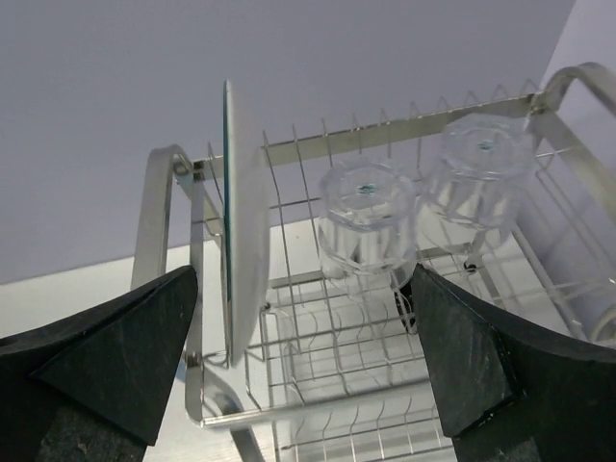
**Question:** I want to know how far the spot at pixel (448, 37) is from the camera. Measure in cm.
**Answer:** 52.1 centimetres

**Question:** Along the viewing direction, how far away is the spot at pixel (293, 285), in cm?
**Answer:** 65.6 centimetres

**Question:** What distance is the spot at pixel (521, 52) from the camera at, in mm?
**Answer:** 559 millimetres

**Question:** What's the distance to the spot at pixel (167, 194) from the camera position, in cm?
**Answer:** 30.2 centimetres

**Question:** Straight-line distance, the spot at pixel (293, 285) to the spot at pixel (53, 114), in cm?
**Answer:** 43.3 centimetres

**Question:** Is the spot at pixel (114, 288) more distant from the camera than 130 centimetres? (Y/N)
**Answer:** N

